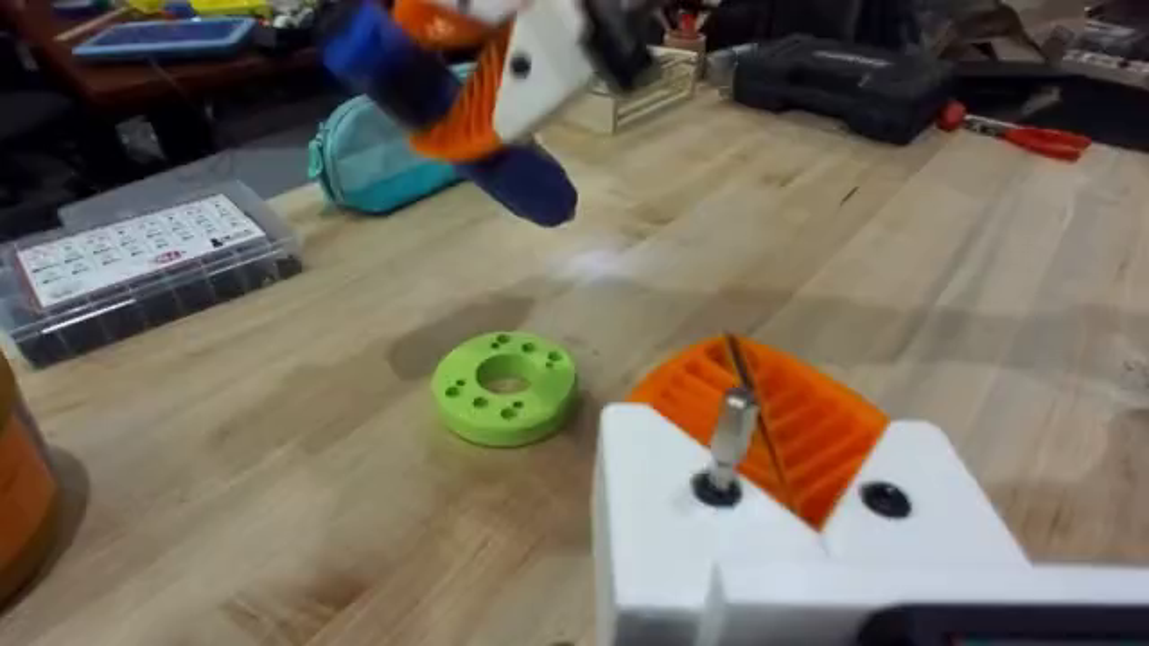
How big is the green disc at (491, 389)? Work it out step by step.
Real span ~ 8.6 cm
Edges: (433, 389), (575, 389)
Span in pixels = 575 - 433 = 142 px
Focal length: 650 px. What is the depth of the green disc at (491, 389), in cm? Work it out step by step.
Depth = focal length * real span / span in pixels = 650 * 8.6 / 142 = 39.4 cm
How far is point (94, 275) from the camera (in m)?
0.460
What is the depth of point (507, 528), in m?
0.340
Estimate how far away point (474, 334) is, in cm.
46.9
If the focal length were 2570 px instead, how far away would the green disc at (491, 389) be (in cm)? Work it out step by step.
Depth = focal length * real span / span in pixels = 2570 * 8.6 / 142 = 155.6 cm
